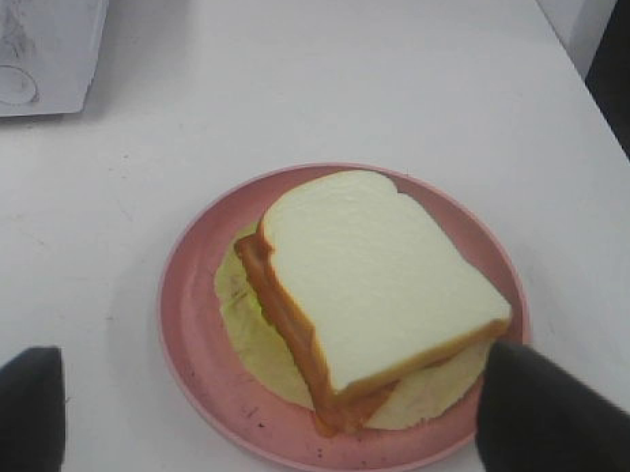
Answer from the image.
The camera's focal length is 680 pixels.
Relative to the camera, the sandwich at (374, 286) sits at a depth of 37 cm.
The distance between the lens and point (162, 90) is 55 cm.
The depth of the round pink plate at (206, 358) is 39 cm.
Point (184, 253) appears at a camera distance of 41 cm.
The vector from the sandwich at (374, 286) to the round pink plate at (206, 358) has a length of 11 cm.
